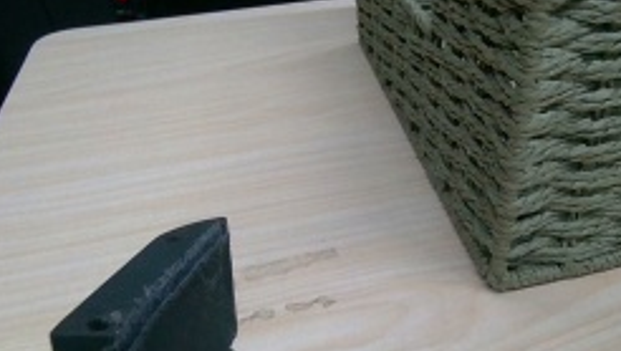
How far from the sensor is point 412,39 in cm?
26.9

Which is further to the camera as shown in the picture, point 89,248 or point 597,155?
point 89,248

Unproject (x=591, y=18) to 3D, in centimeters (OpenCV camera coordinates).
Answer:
(8.2, -4.6, 15.3)

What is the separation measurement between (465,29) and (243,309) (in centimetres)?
13.9

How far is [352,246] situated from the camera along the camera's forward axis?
0.804 feet

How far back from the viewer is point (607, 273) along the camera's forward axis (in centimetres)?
21.1

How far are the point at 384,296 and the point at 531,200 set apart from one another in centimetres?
7.1

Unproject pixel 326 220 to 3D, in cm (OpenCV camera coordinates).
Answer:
(0.8, 2.2, 26.1)

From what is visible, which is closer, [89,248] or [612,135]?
[612,135]

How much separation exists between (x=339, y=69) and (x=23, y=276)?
22.2 centimetres

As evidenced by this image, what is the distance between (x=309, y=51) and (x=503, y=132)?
249mm

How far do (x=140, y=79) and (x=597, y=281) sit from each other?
31.6cm

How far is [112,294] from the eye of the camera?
0.077 meters

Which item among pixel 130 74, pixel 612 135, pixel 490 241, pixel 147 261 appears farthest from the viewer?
pixel 130 74

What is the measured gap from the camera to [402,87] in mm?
303

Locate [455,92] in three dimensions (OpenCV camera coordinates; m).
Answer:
(0.059, -0.034, 0.219)

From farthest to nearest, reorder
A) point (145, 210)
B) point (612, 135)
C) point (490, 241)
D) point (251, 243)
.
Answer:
point (145, 210)
point (251, 243)
point (490, 241)
point (612, 135)

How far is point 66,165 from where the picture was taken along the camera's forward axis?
32.5 centimetres

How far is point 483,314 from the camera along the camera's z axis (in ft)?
0.674

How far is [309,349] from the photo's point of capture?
0.205 metres

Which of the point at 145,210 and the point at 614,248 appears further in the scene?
the point at 145,210

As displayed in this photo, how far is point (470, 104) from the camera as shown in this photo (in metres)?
0.203

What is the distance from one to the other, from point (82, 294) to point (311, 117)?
0.157 meters
